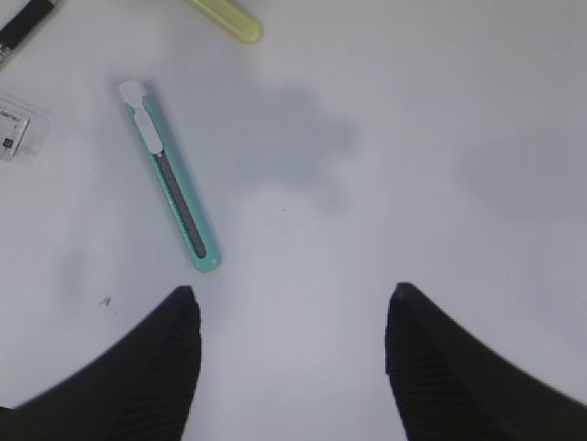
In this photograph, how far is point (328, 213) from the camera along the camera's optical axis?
0.300 metres

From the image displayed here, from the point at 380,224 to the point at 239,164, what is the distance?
4.00 inches

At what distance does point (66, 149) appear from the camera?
0.290 metres

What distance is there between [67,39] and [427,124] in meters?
0.241

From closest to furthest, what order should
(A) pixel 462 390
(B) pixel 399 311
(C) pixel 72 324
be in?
(A) pixel 462 390 < (B) pixel 399 311 < (C) pixel 72 324

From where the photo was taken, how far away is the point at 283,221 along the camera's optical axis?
0.977 ft

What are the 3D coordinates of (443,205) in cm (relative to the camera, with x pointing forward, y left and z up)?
(30.4, -10.0, -0.2)

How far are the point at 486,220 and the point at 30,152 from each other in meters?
0.301

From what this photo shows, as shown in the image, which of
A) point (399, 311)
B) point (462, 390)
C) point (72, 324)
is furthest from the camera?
point (72, 324)

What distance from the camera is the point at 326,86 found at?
0.300 m

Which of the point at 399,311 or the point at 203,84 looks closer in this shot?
the point at 399,311

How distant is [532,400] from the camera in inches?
2.70

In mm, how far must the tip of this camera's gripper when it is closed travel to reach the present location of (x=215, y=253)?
178

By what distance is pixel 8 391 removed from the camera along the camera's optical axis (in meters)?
0.287

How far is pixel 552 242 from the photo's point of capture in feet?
1.011

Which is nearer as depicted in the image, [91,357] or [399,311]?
[399,311]

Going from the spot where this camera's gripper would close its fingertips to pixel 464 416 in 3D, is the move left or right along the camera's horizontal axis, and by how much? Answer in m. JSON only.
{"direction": "right", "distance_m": 0.028}

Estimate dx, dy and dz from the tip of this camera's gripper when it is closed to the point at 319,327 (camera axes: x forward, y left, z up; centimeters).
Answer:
(17.8, -1.8, -5.8)

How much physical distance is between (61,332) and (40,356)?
0.066ft

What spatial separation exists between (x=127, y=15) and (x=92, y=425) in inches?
11.30

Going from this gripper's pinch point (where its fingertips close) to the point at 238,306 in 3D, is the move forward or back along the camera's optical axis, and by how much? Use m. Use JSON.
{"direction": "forward", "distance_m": 0.175}

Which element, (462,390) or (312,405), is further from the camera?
(312,405)

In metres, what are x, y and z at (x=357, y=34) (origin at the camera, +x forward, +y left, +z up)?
(0.301, -0.041, 0.111)

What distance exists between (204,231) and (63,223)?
3.53 inches

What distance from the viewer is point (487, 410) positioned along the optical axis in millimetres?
66

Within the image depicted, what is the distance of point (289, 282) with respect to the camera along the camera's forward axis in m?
0.298

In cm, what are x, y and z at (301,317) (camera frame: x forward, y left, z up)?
(29.8, -0.4, -7.6)
